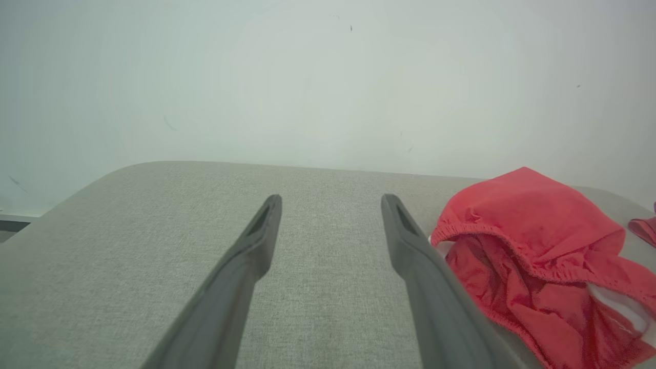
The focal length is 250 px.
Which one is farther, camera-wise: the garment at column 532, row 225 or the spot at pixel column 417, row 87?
the spot at pixel column 417, row 87
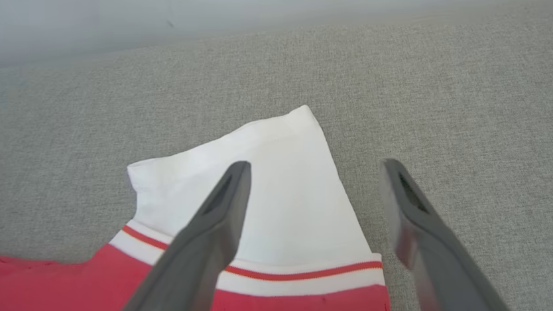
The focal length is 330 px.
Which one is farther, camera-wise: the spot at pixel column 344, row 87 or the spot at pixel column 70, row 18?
the spot at pixel column 70, row 18
